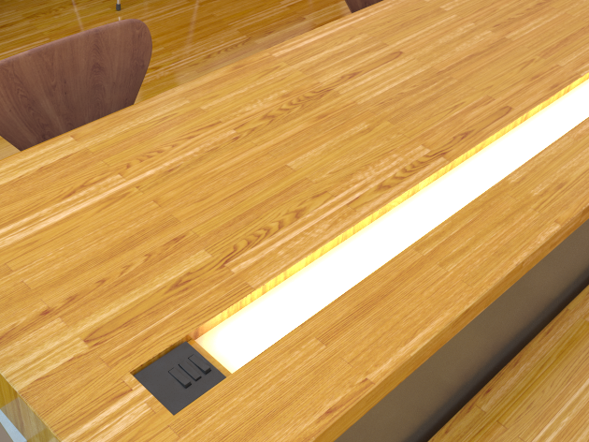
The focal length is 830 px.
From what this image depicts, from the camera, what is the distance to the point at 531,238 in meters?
1.38

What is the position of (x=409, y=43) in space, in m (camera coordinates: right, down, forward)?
(0.26, -0.40, 1.87)

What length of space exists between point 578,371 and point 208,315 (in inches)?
30.4

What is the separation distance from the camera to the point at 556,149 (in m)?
1.58

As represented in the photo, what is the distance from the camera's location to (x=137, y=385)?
110 centimetres

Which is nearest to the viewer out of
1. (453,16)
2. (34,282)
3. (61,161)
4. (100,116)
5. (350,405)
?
(350,405)

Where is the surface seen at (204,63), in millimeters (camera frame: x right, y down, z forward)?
(-318, -556, 2910)

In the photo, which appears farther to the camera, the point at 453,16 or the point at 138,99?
the point at 138,99

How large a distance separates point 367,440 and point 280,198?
0.42 metres

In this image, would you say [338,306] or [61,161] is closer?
[338,306]

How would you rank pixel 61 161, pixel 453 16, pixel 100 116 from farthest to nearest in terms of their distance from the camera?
1. pixel 453 16
2. pixel 100 116
3. pixel 61 161

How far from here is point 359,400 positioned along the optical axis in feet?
3.64

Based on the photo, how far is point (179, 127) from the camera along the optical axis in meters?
1.55

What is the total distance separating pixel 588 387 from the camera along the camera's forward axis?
5.08 ft

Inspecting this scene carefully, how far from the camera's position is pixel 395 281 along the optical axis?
50.4 inches

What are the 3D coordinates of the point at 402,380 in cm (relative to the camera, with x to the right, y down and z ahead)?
(15, 23, 119)

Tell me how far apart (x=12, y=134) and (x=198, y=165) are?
0.39 meters

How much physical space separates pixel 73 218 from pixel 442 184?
65cm

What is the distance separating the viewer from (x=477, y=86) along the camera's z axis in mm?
1740

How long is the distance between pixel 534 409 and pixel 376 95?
68 cm

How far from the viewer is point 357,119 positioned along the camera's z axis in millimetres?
1614

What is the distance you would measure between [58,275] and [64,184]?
0.22m

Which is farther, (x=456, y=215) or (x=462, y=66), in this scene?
(x=462, y=66)
